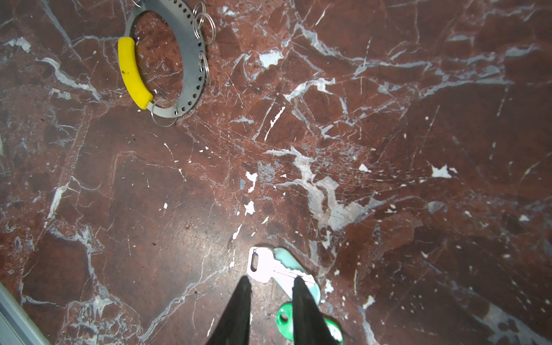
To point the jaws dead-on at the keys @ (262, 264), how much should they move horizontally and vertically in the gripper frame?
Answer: 0.2 inches to the left; 1.7 inches down
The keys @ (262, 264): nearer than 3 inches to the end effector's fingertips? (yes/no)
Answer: Yes
